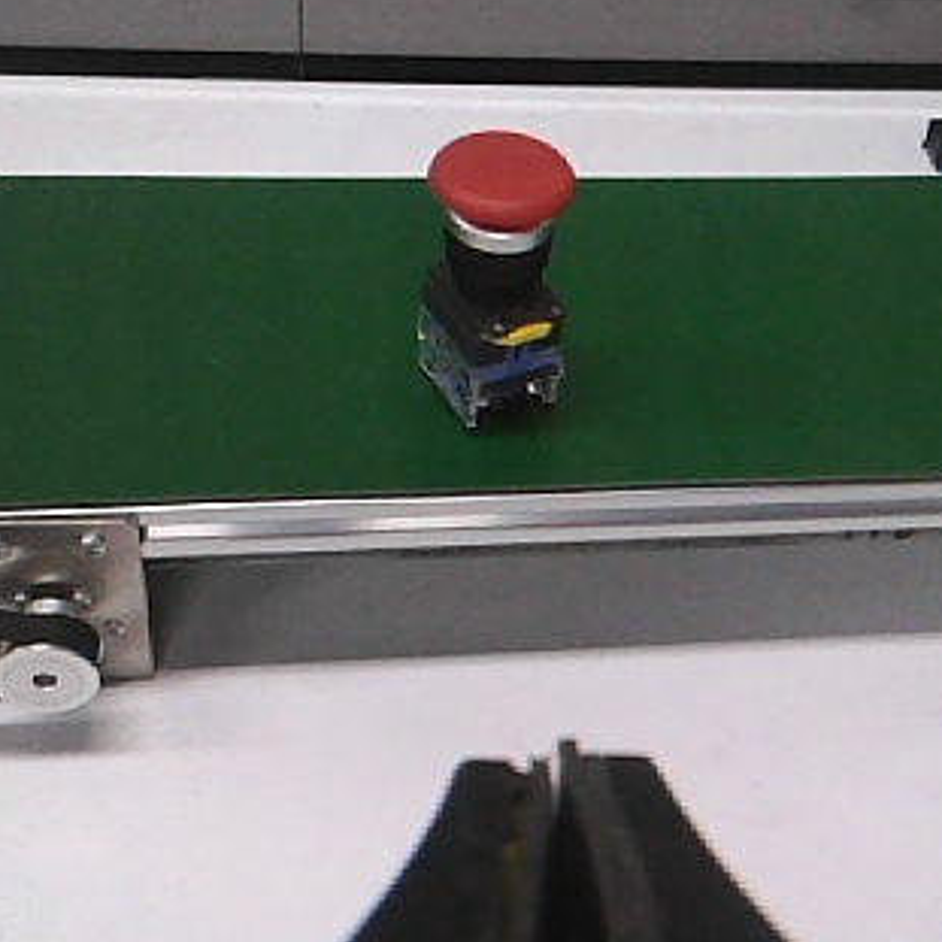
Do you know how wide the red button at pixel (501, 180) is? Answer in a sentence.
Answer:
Measured across, the red button at pixel (501, 180) comes to 37 mm.
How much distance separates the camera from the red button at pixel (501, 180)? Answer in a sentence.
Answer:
Relative to the camera, the red button at pixel (501, 180) sits at a depth of 385 mm.
